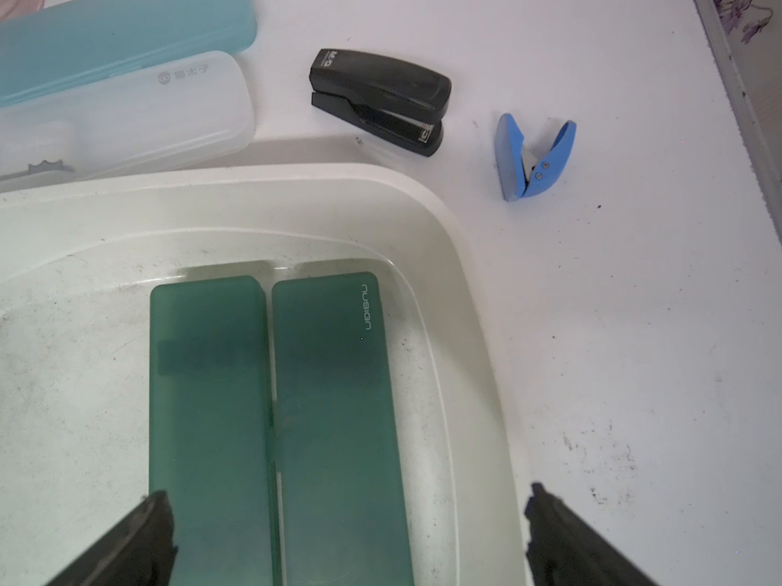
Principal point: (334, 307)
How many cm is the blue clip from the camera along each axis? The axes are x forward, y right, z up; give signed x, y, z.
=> (25.7, 13.0, 8.4)
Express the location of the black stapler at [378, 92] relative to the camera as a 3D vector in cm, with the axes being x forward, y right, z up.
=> (25.3, 2.6, 13.8)
